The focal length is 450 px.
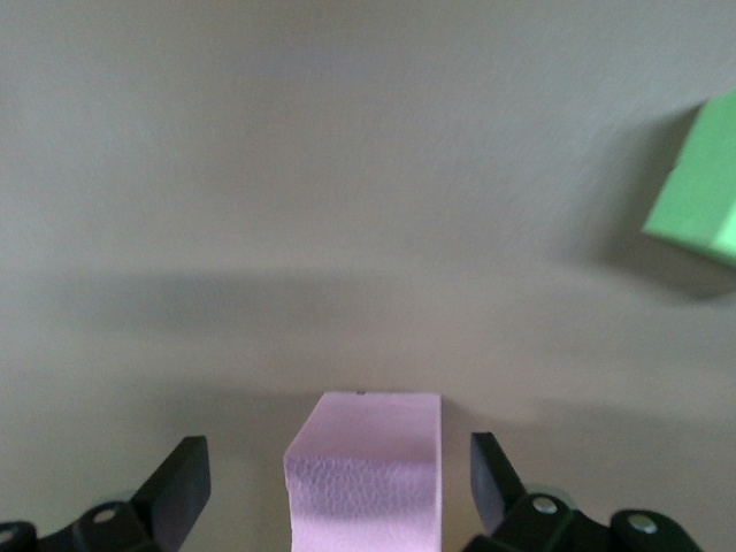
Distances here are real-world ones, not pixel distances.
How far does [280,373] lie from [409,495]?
0.100 meters

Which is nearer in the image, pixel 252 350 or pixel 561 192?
pixel 561 192

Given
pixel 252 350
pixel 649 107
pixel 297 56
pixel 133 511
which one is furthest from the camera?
pixel 252 350

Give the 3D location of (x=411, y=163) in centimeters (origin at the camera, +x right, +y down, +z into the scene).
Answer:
(1.9, -5.5, 21.3)

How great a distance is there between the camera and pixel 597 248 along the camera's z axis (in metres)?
0.205

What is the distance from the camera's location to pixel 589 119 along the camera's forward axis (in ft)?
0.652

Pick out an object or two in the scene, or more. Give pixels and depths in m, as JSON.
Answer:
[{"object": "pink block", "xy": [366, 467], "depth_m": 0.169}]

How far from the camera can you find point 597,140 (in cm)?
19.9

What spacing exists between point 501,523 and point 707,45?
0.211 metres

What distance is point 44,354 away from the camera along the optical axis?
0.259m

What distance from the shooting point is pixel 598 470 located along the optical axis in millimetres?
219

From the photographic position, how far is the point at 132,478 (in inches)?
10.32

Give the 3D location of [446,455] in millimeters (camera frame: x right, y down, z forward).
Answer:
(39, 93, 230)

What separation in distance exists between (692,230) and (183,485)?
0.190 metres

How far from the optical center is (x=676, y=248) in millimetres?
199

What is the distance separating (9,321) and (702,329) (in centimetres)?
37.0

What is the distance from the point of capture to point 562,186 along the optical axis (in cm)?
20.4

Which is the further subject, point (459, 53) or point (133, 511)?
point (459, 53)
